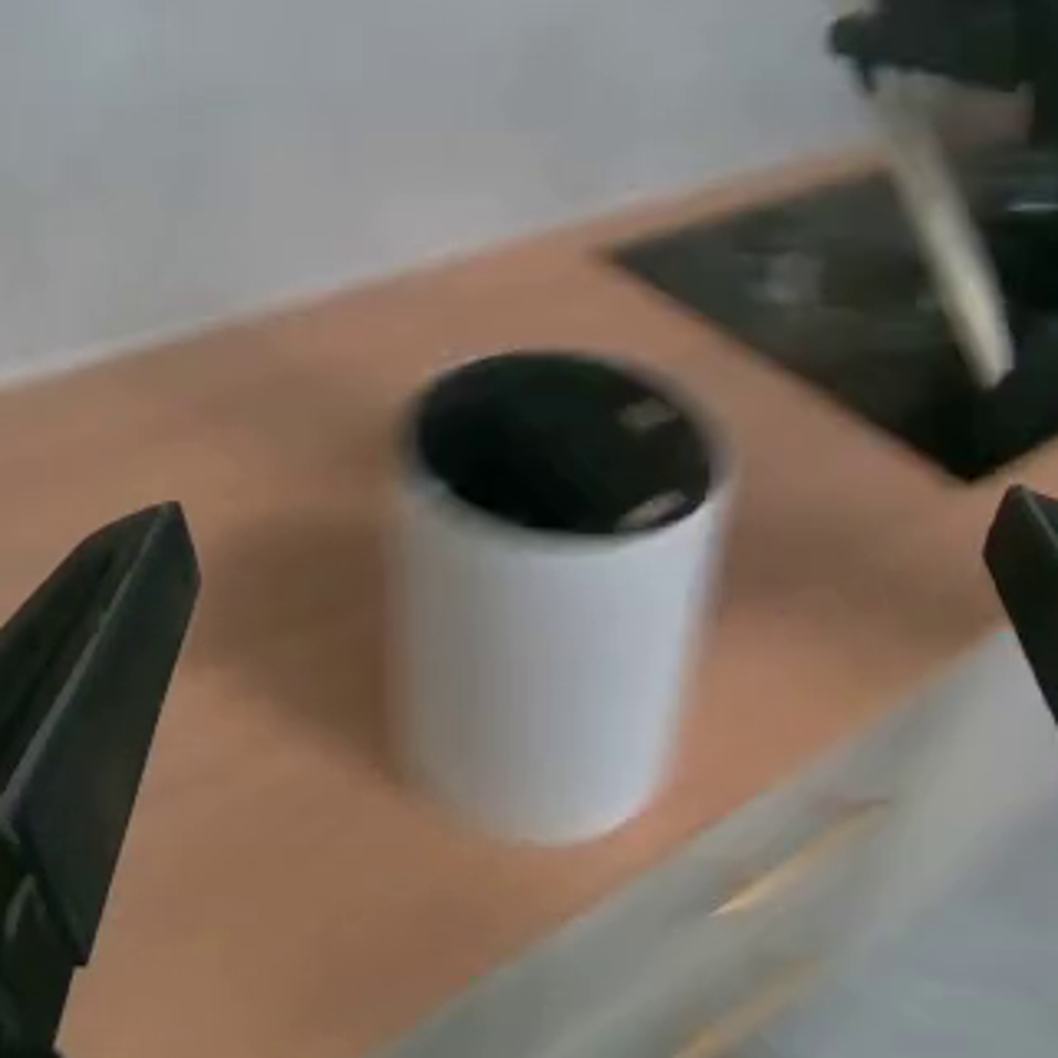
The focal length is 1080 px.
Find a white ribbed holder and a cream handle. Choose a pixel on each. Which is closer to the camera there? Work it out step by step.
White ribbed holder: at (545, 617), depth: about 41.3 cm
Cream handle: at (779, 878), depth: about 71.6 cm
Depths: 41.3 < 71.6
Answer: white ribbed holder
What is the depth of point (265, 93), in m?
0.807
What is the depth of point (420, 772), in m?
0.552
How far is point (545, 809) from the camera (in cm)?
50.6
